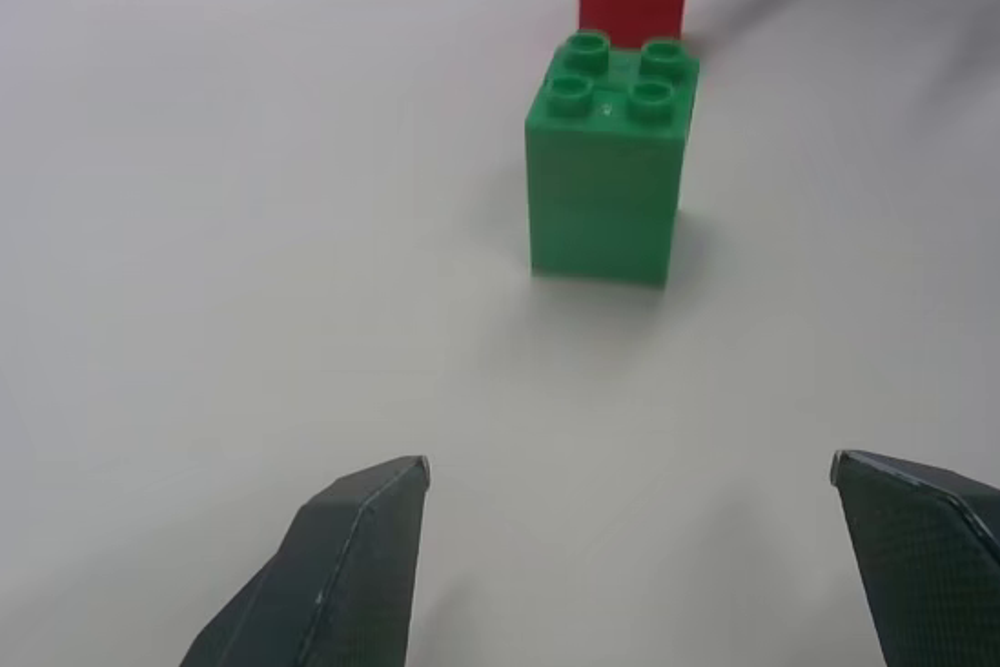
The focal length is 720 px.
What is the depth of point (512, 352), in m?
0.149
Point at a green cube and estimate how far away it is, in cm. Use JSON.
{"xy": [609, 121], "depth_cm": 13.8}
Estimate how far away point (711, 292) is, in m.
0.157
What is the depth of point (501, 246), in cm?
17.0
